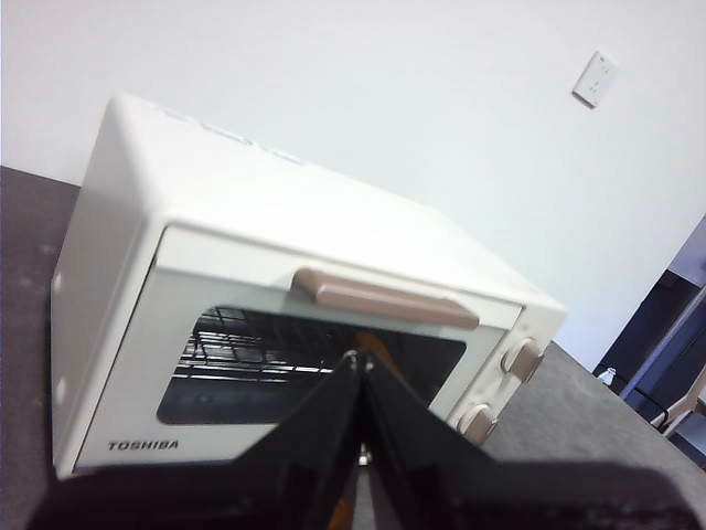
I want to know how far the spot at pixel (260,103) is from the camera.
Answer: 74.3 cm
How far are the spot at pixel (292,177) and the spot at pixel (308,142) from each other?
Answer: 43.5 cm
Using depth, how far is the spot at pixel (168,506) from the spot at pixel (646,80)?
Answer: 125.8 cm
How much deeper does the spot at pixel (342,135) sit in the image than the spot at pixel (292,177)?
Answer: 43.4 cm
